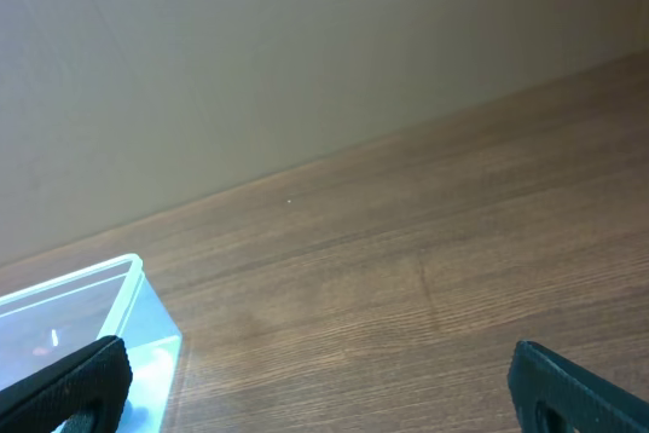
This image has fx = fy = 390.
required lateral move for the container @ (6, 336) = left
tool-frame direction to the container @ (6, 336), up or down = down
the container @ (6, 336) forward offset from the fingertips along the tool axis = 212 millimetres
